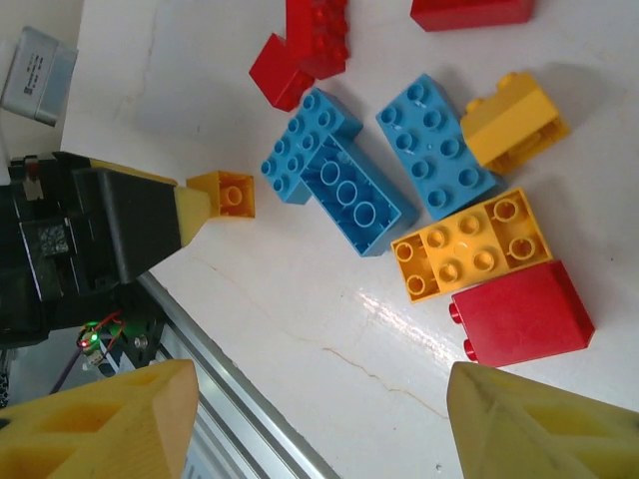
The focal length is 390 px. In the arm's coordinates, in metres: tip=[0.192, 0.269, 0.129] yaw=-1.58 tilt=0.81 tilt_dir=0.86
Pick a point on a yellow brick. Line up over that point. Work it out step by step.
Yellow brick: pixel (509, 127)
Going straight down, the gripper lands at: (462, 322)
Error right in the image ≈ 0.022 m
Error up in the image ≈ 0.078 m
Image right, in the arm's axes = (cos(yaw), sin(yaw)) = (cos(-1.58), sin(-1.58)) = (-0.009, -1.000)
Image up, in the arm's axes = (-sin(yaw), cos(yaw)) = (1.000, -0.009)
Move = error right × image right + error up × image up = 0.022 × (-0.009, -1.000) + 0.078 × (1.000, -0.009) = (0.078, -0.023) m
Goal = tip + move = (0.192, 0.269) + (0.078, -0.023) = (0.270, 0.246) m
Distance to move = √(0.078² + (-0.023)²) = 0.081 m
Lined up before the move (within 0.02 m)? 0.081 ≥ 0.02, so no
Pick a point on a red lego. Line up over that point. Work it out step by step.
Red lego: pixel (451, 20)
Going straight down, the gripper lands at: (462, 322)
Error right in the image ≈ -0.006 m
Error up in the image ≈ 0.137 m
Image right, in the arm's axes = (cos(yaw), sin(yaw)) = (cos(-1.58), sin(-1.58)) = (-0.009, -1.000)
Image up, in the arm's axes = (-sin(yaw), cos(yaw)) = (1.000, -0.009)
Move = error right × image right + error up × image up = -0.006 × (-0.009, -1.000) + 0.137 × (1.000, -0.009) = (0.137, 0.005) m
Goal = tip + move = (0.192, 0.269) + (0.137, 0.005) = (0.329, 0.274) m
Distance to move = √(0.137² + 0.005²) = 0.137 m
Lined up before the move (within 0.02 m)? 0.137 ≥ 0.02, so no
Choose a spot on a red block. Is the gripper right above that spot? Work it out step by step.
Red block: pixel (526, 314)
Going straight down, the gripper lands at: (462, 322)
Error right in the image ≈ 0.027 m
Error up in the image ≈ 0.008 m
Image right, in the arm's axes = (cos(yaw), sin(yaw)) = (cos(-1.58), sin(-1.58)) = (-0.009, -1.000)
Image up, in the arm's axes = (-sin(yaw), cos(yaw)) = (1.000, -0.009)
Move = error right × image right + error up × image up = 0.027 × (-0.009, -1.000) + 0.008 × (1.000, -0.009) = (0.008, -0.027) m
Goal = tip + move = (0.192, 0.269) + (0.008, -0.027) = (0.200, 0.242) m
Distance to move = √(0.008² + (-0.027)²) = 0.028 m
Lined up (within 0.02 m)? 0.028 ≥ 0.02, so no
